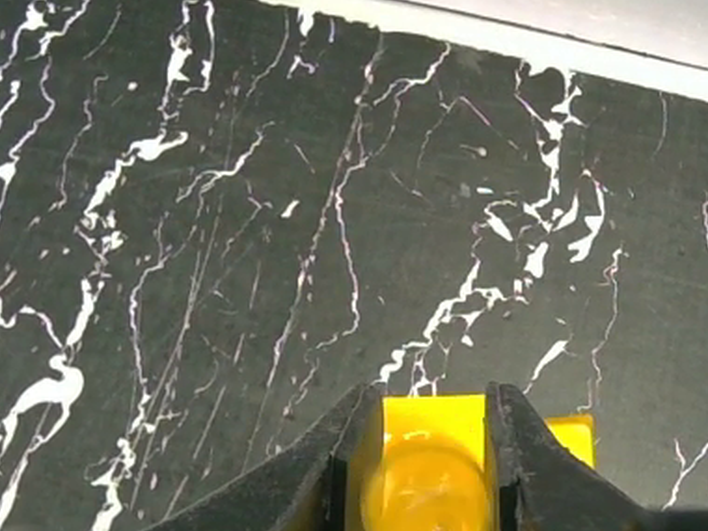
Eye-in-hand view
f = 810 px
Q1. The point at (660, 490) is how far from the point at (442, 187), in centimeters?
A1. 14.4 centimeters

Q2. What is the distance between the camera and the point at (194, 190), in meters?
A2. 0.334 meters

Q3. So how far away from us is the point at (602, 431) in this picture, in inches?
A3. 11.3 inches

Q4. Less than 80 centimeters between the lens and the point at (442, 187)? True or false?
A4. True

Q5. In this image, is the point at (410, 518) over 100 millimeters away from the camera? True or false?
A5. True

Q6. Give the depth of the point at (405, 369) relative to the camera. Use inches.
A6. 11.9 inches

